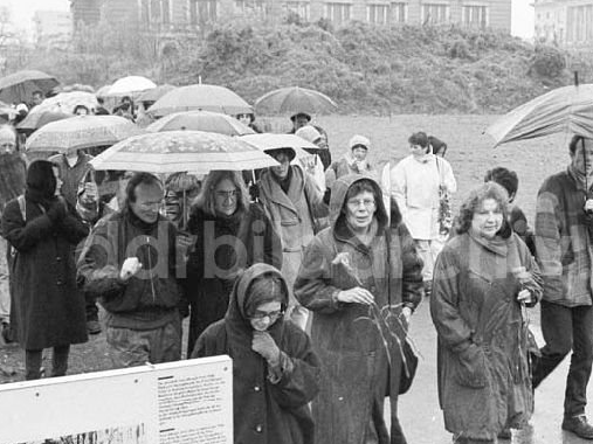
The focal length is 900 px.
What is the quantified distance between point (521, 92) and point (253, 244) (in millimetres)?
39716

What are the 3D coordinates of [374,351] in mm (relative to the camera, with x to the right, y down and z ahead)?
(425, 704, 4861)

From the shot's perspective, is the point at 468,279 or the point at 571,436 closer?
the point at 468,279

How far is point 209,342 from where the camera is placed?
3.85m

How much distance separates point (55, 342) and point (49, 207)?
994 millimetres

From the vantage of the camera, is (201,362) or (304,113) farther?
(304,113)

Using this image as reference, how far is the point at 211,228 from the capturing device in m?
5.83

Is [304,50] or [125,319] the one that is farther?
[304,50]

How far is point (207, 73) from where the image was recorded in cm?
4151

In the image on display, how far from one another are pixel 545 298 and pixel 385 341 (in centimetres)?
152

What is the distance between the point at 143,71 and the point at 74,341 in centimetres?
4141

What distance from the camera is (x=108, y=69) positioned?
161 feet

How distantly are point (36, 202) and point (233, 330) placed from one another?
3.55 m

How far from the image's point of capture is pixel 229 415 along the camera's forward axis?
3181mm

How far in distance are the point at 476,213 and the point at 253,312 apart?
169 cm

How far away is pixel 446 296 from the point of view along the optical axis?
4.88 meters

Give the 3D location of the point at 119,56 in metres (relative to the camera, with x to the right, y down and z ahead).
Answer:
(-9.93, -9.37, 53.64)

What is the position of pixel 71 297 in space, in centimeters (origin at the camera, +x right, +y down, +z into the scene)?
(-164, 56, 685)

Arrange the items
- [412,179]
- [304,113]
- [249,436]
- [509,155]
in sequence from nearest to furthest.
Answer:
[249,436] < [412,179] < [304,113] < [509,155]

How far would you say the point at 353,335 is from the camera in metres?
4.85

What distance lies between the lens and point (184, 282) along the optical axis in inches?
225

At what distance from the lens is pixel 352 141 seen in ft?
31.4

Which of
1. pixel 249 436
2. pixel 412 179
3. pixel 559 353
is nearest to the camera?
pixel 249 436
